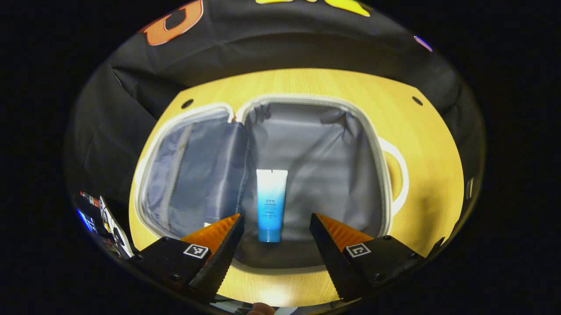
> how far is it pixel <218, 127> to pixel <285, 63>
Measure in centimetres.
35.0 cm.
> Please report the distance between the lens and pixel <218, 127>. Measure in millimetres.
226 mm.
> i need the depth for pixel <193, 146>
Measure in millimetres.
215 mm.
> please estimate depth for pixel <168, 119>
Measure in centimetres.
34.7 cm.
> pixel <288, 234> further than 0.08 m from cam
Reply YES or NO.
YES.
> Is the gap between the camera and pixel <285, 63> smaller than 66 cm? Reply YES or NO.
YES.
